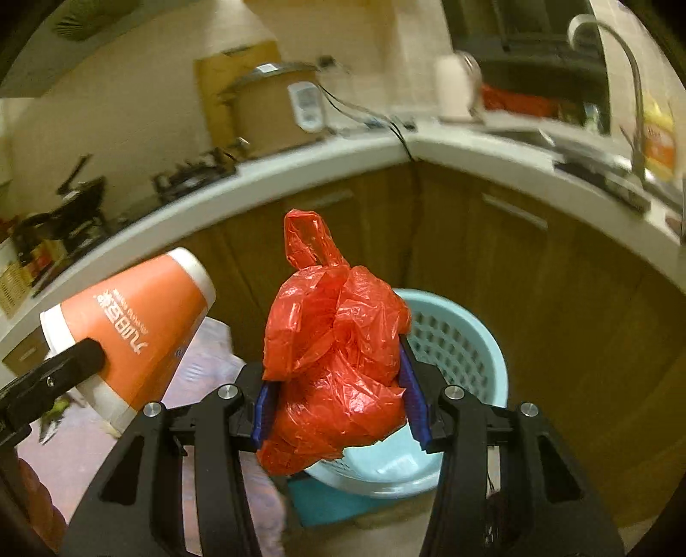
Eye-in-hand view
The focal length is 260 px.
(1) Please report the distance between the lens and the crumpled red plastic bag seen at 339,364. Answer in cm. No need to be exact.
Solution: 9 cm
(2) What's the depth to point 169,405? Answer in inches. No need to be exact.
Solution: 9 in
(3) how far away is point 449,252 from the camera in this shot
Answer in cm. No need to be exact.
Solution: 59 cm
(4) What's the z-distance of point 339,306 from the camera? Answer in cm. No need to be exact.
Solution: 10 cm
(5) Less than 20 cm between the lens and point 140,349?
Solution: yes
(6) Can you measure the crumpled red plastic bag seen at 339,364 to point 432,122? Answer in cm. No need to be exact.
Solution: 88 cm
